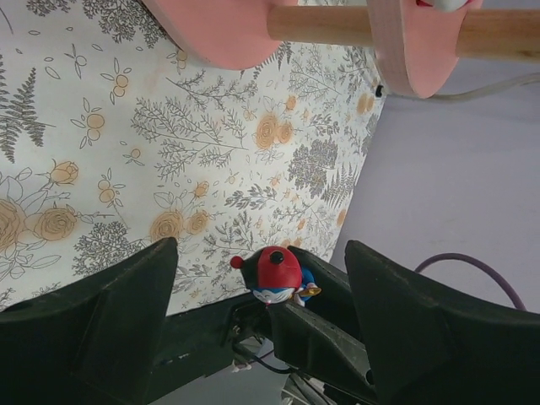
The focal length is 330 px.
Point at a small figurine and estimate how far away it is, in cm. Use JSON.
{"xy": [274, 276], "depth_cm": 15.6}
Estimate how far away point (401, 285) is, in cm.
9.0
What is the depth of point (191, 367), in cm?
45.2
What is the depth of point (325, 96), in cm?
49.4
